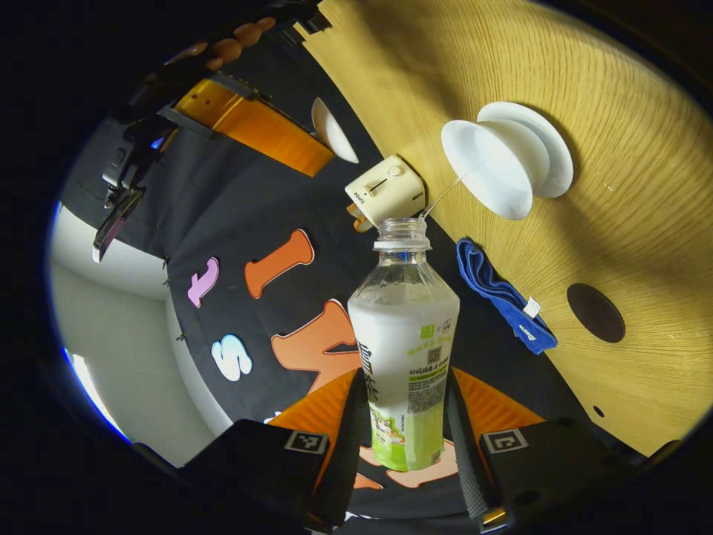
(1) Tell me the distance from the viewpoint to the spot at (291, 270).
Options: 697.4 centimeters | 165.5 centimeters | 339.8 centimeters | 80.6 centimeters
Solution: 80.6 centimeters
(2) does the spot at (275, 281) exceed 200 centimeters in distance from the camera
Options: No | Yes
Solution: No
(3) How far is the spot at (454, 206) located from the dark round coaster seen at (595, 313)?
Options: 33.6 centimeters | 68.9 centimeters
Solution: 33.6 centimeters
